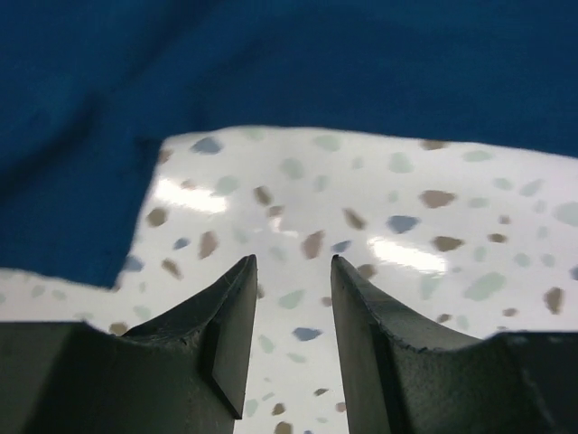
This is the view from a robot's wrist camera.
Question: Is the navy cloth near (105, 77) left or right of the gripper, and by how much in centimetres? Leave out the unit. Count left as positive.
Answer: 11.2

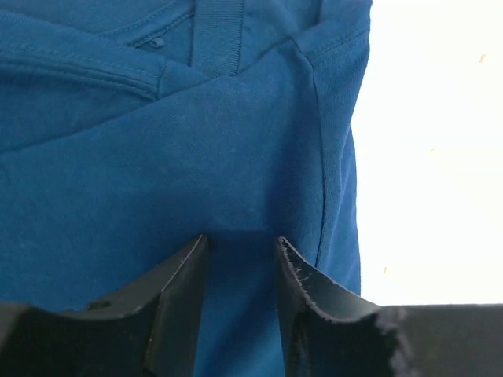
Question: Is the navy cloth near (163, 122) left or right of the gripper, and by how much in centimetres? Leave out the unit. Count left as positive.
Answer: 3.2

